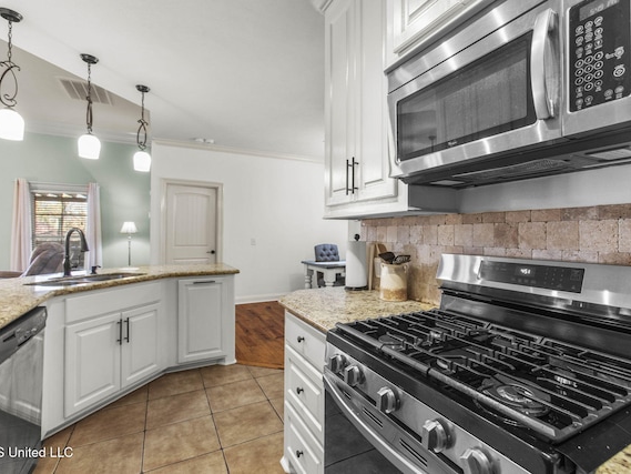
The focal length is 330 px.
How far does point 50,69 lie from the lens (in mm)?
3278

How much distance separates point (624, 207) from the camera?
37.0 inches

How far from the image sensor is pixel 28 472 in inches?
66.7

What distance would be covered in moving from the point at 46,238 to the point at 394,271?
573cm

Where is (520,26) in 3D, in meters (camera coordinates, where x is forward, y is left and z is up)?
(0.82, -0.52, 0.54)

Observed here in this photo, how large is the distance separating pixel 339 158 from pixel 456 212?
68 centimetres

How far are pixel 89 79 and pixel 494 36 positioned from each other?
332 cm

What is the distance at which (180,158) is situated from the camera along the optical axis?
17.2 feet

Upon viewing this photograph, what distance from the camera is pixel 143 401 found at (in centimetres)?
250

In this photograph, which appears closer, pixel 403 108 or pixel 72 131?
pixel 403 108

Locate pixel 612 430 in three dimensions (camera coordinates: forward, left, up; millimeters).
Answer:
(545, -511, -332)

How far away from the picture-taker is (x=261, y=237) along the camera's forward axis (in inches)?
230

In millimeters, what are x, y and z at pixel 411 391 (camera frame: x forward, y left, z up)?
(790, -234, -373)

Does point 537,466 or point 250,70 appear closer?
point 537,466

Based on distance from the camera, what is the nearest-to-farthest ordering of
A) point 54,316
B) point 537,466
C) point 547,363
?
point 537,466 → point 547,363 → point 54,316

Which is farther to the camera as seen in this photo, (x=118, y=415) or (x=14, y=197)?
(x=14, y=197)

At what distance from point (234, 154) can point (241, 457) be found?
15.3 ft

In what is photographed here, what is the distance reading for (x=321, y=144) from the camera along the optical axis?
17.4 feet

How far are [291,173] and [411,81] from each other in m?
5.01

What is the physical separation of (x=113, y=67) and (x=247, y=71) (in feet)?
3.67

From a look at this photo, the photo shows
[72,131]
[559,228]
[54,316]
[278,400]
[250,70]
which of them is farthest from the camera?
[72,131]

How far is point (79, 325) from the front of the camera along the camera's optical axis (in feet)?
7.15

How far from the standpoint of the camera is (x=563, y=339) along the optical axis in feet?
3.27
